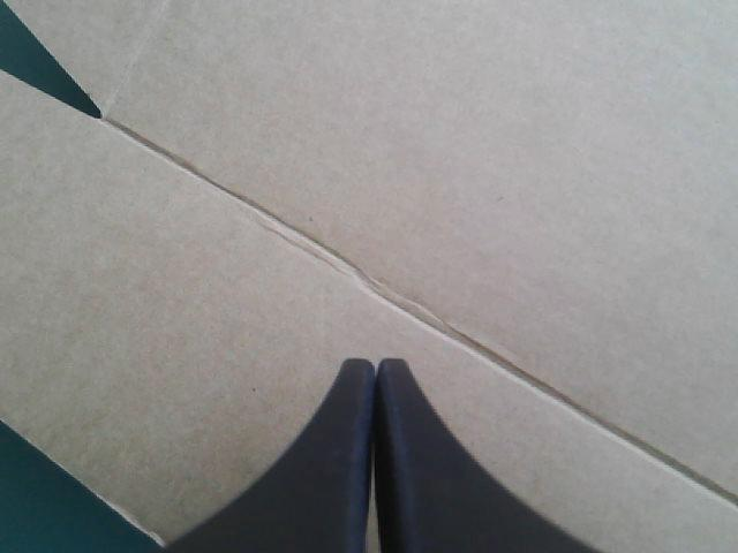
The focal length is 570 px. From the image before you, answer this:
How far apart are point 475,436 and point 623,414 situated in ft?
0.170

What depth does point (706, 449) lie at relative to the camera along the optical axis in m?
0.194

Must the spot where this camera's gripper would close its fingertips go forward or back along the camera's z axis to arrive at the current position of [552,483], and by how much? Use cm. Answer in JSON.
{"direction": "forward", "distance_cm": 7.1}

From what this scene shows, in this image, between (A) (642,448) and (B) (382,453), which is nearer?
(B) (382,453)

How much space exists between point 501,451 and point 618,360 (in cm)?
5.4

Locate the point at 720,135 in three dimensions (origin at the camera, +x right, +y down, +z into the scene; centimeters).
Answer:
(13.9, -4.5, 22.7)

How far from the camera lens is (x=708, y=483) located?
191mm

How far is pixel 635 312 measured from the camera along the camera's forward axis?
21.0 centimetres

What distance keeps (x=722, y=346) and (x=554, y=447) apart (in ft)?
0.231

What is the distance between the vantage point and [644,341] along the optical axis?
20.7 cm

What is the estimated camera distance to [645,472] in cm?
19.3

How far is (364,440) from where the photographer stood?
0.287 ft

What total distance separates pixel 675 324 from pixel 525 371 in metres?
0.057

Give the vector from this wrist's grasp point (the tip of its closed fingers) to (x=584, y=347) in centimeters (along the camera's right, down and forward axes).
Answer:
(7.7, 0.3, 8.5)

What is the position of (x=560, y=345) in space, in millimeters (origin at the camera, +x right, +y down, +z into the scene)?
(70, 35, 209)

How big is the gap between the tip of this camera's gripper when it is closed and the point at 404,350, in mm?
89

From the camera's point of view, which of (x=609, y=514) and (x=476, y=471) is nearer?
(x=476, y=471)

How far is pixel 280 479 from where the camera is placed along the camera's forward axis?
0.244 feet

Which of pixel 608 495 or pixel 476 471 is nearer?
pixel 476 471

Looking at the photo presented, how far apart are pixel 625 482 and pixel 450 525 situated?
15.7 cm

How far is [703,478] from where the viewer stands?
7.54 inches

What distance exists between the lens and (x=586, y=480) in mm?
193

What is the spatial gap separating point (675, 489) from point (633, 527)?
1.9 cm

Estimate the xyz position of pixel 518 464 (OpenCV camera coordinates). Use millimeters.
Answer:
(51, 74, 196)

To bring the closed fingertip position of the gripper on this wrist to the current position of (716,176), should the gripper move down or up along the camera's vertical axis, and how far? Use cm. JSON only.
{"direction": "up", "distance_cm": 6.0}
